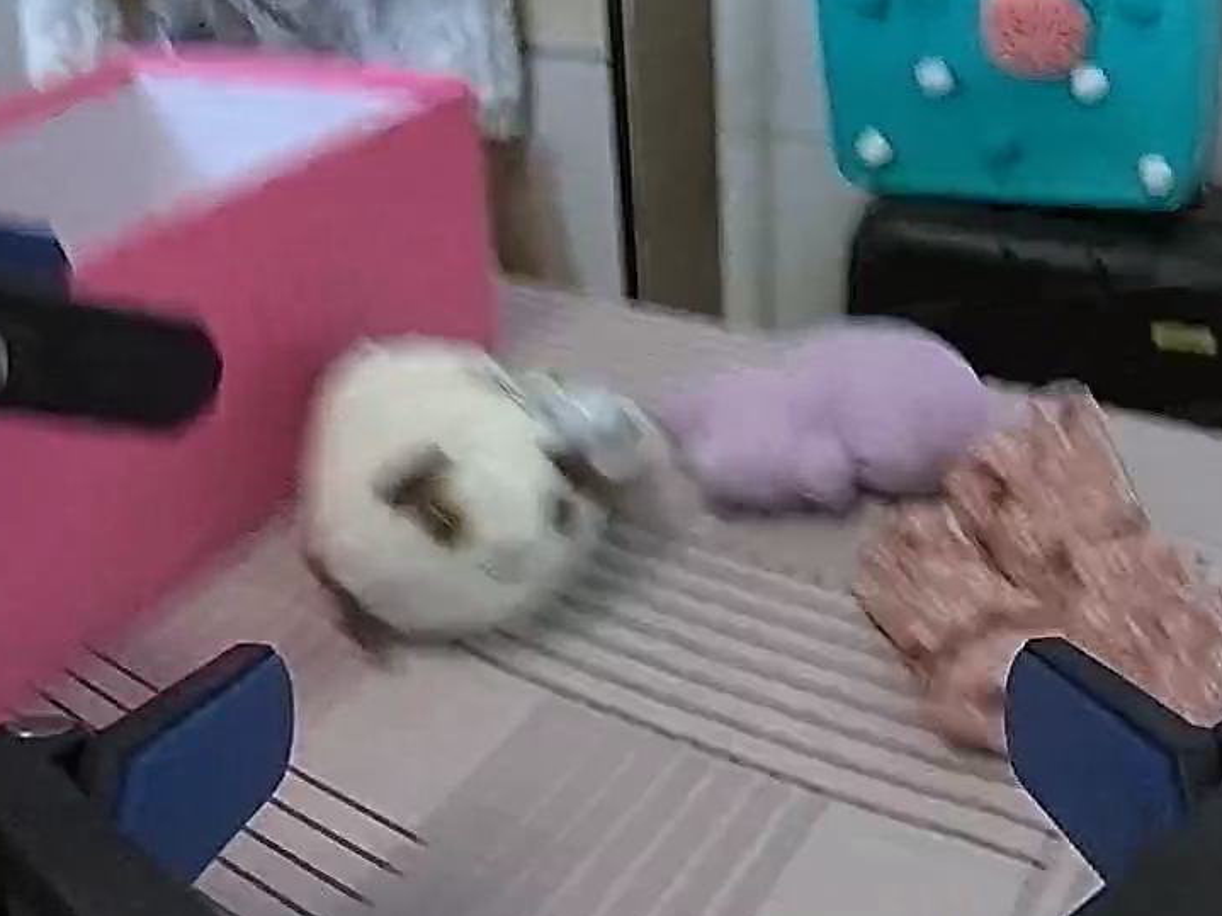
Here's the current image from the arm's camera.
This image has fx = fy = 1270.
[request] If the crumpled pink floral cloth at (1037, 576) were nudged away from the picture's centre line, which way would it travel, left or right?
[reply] right
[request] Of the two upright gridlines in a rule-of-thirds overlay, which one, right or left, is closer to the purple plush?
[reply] right
